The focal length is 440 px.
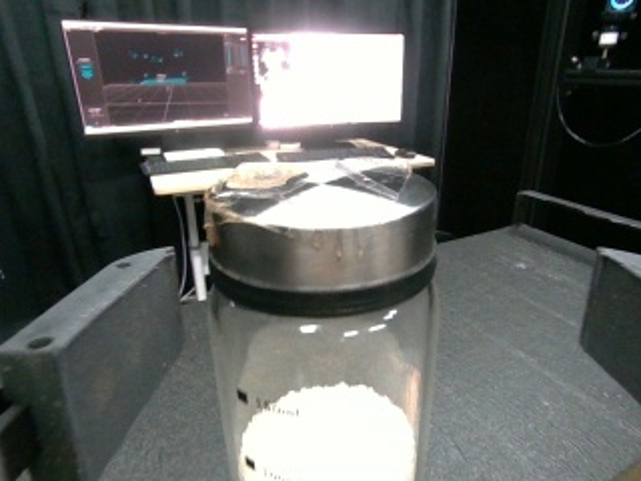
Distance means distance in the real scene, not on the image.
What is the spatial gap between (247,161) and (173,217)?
609 millimetres

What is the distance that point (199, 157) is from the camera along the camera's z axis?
6.541ft

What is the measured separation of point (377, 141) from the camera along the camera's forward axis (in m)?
2.490

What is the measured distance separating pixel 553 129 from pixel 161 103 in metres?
1.587

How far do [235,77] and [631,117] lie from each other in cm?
162.2

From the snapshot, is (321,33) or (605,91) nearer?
(605,91)

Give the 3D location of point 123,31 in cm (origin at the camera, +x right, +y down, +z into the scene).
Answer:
(-81.0, -86.2, 181.2)

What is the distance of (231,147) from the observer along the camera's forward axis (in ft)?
7.262

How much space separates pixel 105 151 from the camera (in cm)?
212.4

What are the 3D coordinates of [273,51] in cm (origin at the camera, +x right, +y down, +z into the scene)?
(-22.2, -90.1, 207.8)

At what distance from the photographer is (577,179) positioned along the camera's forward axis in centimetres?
132.4

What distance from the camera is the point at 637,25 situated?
1170 millimetres

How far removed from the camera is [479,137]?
1.378 metres

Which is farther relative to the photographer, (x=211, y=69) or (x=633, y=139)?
(x=211, y=69)

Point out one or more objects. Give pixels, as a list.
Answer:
- clear glass jar (323, 339)
- metal lid (319, 235)

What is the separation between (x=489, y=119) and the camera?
135.7cm

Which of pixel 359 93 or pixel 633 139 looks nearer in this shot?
pixel 633 139

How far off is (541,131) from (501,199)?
0.841 feet
